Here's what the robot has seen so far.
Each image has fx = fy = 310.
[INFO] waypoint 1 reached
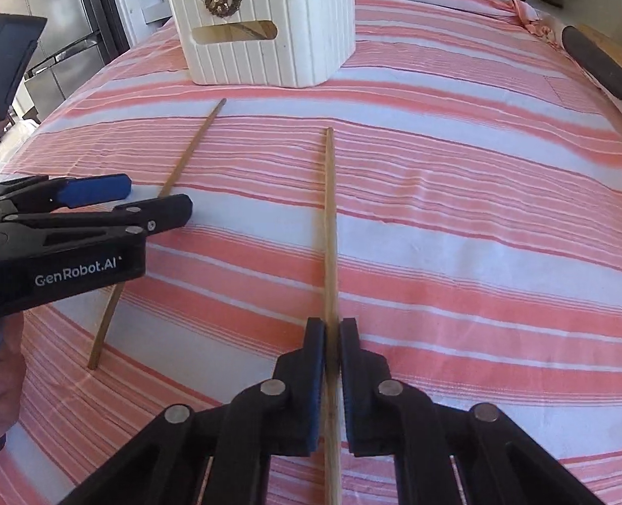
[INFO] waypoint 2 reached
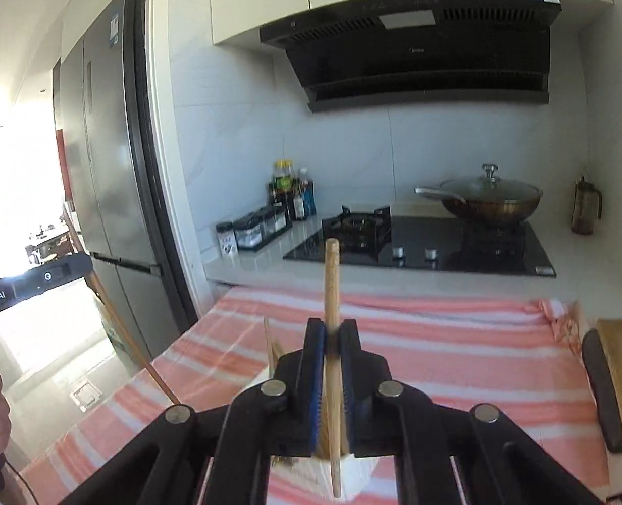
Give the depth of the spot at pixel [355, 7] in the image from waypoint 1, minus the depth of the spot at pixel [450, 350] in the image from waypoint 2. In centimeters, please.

-11.2 cm

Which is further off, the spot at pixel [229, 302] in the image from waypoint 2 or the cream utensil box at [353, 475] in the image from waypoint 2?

the spot at pixel [229, 302] in the image from waypoint 2

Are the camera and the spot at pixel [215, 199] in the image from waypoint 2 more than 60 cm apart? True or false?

true

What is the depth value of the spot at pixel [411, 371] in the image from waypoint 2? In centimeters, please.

approx. 49.6 cm

